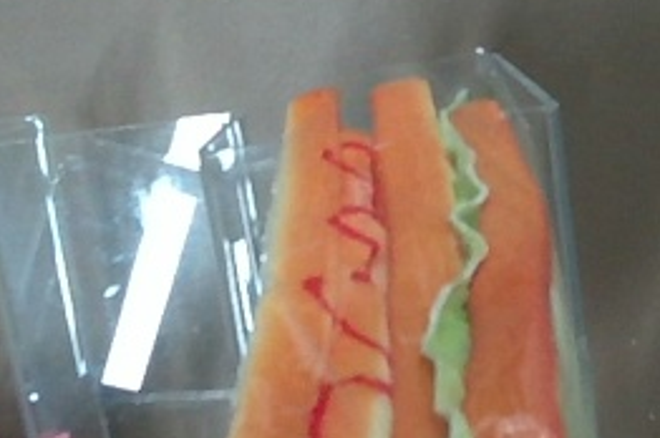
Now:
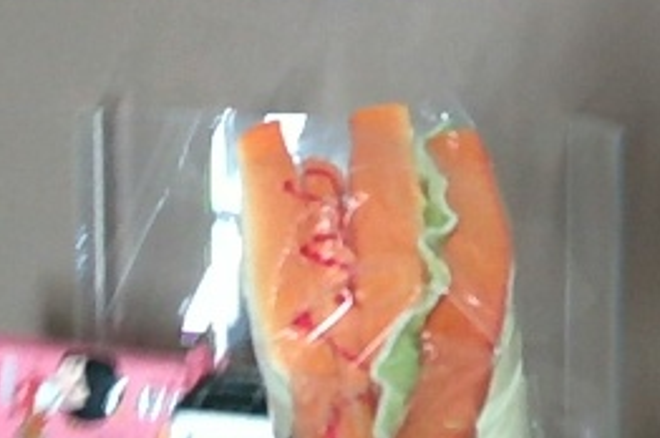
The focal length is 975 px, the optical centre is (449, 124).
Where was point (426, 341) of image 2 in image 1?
moved
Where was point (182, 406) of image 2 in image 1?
out of view
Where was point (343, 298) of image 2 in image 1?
moved
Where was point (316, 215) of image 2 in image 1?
moved
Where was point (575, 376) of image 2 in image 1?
hidden
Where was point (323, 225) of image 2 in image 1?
moved
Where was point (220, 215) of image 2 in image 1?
[53, 246]
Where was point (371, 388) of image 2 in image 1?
moved
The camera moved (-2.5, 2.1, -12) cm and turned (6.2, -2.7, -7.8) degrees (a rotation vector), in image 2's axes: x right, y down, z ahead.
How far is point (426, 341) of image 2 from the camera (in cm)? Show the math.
Same point in image 1: it moved, so can't triangulate
Estimated depth ≈ 15.2 cm
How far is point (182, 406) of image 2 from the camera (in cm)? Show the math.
Same point in image 1: out of view, so can't triangulate
Estimated depth ≈ 34.8 cm
